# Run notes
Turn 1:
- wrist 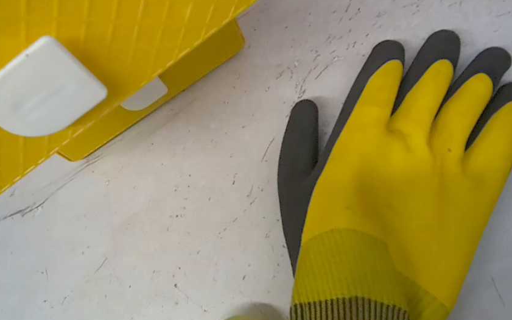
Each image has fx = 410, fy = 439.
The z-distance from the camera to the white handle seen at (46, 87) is 13.5 cm.
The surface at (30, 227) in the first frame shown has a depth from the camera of 35.0 cm.
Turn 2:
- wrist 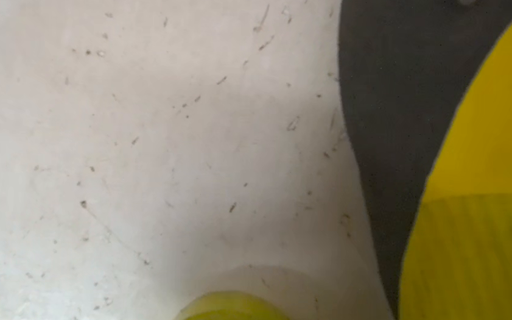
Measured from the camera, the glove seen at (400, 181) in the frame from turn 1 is 24.5 cm away.
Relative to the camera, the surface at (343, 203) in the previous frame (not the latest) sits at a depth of 23.8 cm.
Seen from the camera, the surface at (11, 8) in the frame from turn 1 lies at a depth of 11.8 cm.
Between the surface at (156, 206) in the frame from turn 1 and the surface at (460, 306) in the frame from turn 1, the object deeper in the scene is the surface at (156, 206) in the frame from turn 1.
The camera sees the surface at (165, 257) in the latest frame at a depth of 13.4 cm.
